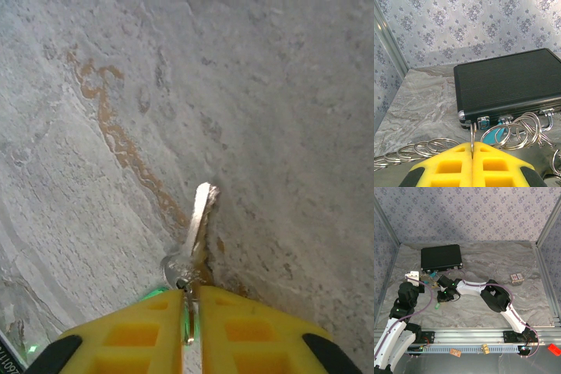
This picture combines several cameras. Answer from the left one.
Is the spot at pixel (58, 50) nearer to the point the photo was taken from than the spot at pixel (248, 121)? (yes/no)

No

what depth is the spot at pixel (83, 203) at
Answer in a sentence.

The photo places the spot at pixel (83, 203) at a depth of 12.1 cm.

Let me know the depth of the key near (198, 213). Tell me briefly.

The depth of the key near (198, 213) is 8.7 cm.

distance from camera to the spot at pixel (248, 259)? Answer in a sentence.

Measured from the camera, the spot at pixel (248, 259) is 8.3 cm away.

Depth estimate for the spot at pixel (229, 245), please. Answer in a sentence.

The distance between the lens and the spot at pixel (229, 245) is 8.5 cm.

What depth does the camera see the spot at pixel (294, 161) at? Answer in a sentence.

Measured from the camera, the spot at pixel (294, 161) is 6.8 cm away.

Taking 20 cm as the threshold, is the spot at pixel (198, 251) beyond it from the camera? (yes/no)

No

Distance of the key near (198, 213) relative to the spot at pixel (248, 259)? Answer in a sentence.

Measured in 3D, the distance from the spot at pixel (248, 259) to the key near (198, 213) is 1.8 cm.

